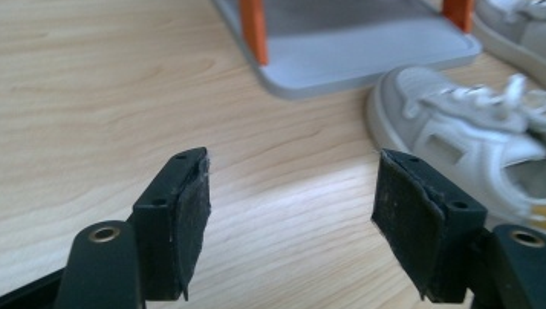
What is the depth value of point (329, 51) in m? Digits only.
0.297
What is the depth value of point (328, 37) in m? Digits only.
0.309
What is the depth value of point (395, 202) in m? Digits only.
0.090
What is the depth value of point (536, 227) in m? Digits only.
0.161
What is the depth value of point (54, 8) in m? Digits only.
0.275
